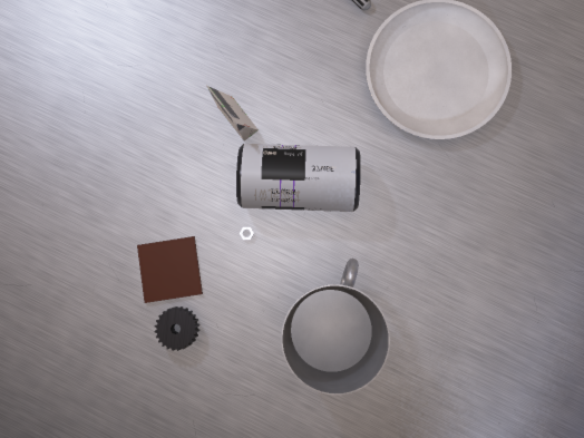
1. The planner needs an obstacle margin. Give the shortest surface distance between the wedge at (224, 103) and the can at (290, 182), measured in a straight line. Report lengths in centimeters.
1
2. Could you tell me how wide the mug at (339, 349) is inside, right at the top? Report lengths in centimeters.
9
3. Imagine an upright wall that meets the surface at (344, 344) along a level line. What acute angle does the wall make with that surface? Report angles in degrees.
90
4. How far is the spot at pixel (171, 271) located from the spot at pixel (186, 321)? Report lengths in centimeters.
6
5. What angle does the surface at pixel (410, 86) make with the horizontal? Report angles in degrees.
0
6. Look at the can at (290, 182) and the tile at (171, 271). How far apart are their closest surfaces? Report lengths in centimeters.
6
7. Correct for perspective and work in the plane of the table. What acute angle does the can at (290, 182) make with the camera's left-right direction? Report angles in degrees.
2
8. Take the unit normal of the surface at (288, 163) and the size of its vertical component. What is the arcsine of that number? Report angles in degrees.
72
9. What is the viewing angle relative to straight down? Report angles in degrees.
4
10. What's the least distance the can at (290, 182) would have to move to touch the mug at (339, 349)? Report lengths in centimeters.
5
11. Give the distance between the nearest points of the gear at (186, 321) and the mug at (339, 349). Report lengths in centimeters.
9
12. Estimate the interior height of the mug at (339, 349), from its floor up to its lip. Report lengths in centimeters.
11
